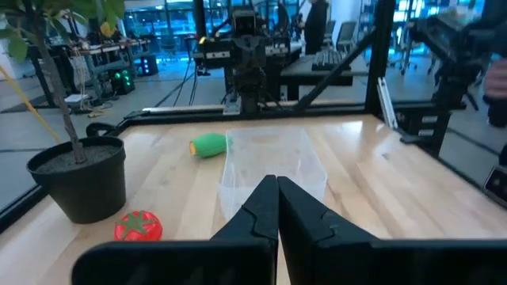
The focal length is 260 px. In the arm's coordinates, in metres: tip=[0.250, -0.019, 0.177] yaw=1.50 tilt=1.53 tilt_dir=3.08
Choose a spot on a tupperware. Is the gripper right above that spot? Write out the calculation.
Tupperware: at (273, 161)
Going straight down, the gripper lands: below the picture
Offset right in the picture ≈ 0.016 m
Offset up in the picture ≈ 0.353 m
Picture right, in the arm's axes = (cos(yaw), sin(yaw)) = (cos(1.50), sin(1.50)) = (0.071, 0.997)
Picture up, in the arm's axes = (-sin(yaw), cos(yaw)) = (-0.997, 0.071)
Move = offset right × picture right + offset up × picture up = 0.016 × (0.071, 0.997) + 0.353 × (-0.997, 0.071) = (-0.351, 0.041) m
Target = tip + move = (0.250, -0.019) + (-0.351, 0.041) = (-0.101, 0.022) m
Distance to move = √((-0.351)² + 0.041²) = 0.353 m
Lined up (within 0.02 m)? 0.353 ≥ 0.02, so no
